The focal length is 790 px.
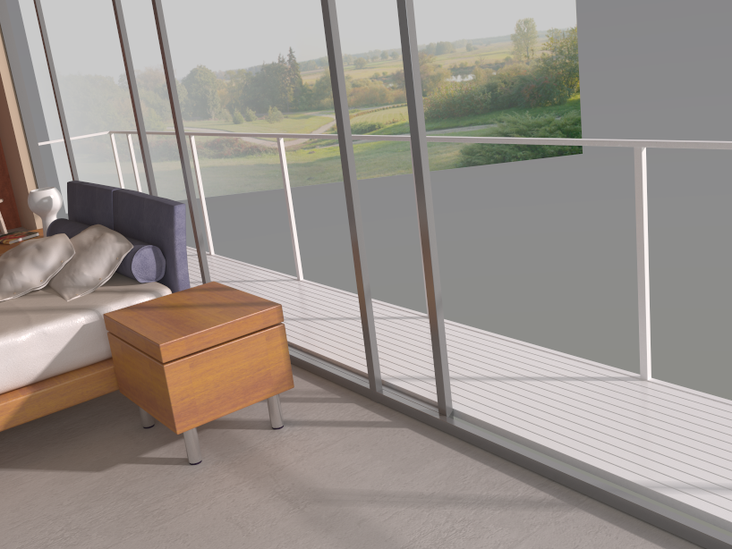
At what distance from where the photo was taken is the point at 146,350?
3.17 meters

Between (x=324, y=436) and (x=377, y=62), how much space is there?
21.0 metres

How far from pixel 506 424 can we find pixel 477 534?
626 mm

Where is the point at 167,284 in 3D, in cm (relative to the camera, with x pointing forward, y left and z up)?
(403, 101, -5)

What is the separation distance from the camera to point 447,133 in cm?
2370

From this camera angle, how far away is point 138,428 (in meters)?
3.66

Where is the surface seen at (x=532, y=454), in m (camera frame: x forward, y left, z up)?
(2.93, -0.61, -0.66)

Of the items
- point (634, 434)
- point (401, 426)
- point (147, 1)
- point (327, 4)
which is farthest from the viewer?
point (147, 1)

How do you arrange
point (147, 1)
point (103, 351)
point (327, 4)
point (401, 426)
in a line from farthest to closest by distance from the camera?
point (147, 1)
point (103, 351)
point (401, 426)
point (327, 4)

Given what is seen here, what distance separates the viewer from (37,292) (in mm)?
4005

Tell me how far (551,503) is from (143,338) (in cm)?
167

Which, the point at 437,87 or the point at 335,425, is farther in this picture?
the point at 437,87

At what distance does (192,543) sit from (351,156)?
1635 mm

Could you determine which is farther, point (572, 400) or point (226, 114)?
point (226, 114)

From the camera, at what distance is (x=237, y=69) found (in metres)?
23.3

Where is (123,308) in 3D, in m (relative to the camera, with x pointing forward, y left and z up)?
(3.56, 1.10, -0.16)

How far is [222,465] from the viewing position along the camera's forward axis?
323cm

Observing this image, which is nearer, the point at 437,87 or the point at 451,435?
the point at 451,435

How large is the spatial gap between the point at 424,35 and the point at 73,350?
68.6ft

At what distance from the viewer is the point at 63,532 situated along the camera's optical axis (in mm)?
2884

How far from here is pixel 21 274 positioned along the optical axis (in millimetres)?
4055

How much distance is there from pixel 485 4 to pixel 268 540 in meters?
22.0

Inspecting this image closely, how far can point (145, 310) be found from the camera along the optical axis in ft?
11.5
